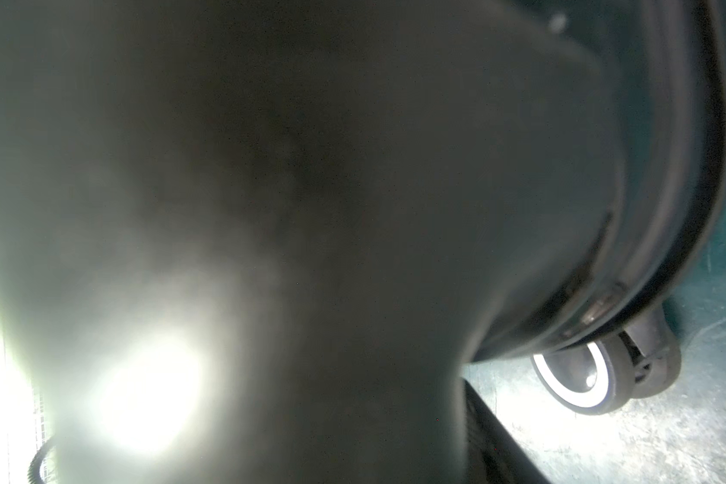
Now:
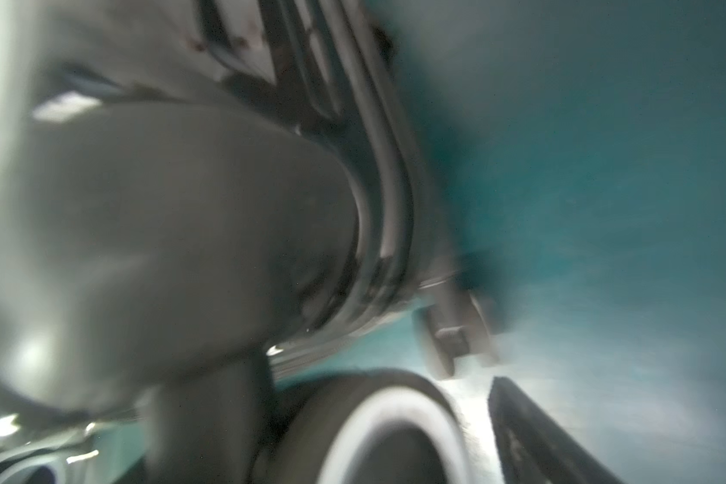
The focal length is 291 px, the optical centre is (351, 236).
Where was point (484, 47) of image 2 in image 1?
out of view
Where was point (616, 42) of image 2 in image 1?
out of view
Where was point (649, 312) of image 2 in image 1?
out of view
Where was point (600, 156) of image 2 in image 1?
out of view
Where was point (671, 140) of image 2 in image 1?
out of view
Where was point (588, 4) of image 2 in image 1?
out of view
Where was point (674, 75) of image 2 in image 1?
out of view
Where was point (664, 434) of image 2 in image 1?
out of view
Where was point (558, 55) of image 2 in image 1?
out of view
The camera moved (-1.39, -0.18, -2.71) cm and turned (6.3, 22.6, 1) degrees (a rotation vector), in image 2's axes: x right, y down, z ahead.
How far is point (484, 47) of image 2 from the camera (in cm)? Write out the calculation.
Same point in image 1: out of view, so can't triangulate
Estimated depth ~ 24.4 cm
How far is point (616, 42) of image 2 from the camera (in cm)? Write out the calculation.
Same point in image 1: out of view, so can't triangulate
Estimated depth ~ 20.3 cm
